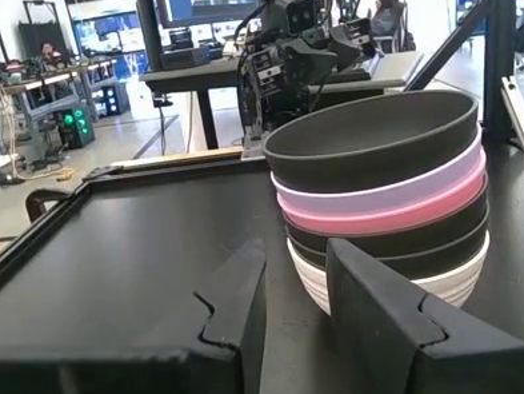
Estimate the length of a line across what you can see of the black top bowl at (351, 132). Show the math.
Real size ≈ 13.0 cm
Opposite edges: (271, 165), (477, 119)
Size in pixels = √((477 - 271)² + (165 - 119)²) = 211 px
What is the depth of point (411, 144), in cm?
24.4
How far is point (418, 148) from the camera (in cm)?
24.6
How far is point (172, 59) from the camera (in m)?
1.293
